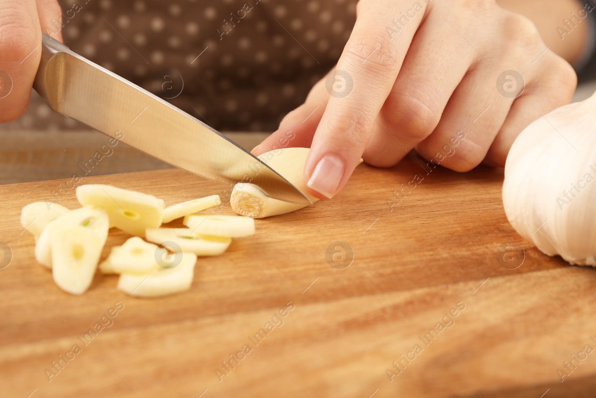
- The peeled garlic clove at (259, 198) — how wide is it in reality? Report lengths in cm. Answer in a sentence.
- For the peeled garlic clove at (259, 198), the width is 1.8cm.
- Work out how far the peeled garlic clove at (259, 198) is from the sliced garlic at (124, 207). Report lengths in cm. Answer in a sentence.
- The distance separating the peeled garlic clove at (259, 198) and the sliced garlic at (124, 207) is roughly 3.8cm.
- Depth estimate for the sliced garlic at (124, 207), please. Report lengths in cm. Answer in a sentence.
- The estimated depth of the sliced garlic at (124, 207) from the camera is 16.5cm.
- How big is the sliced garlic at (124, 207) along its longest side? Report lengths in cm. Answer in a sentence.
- The estimate for the length of the sliced garlic at (124, 207) is 2.2cm.
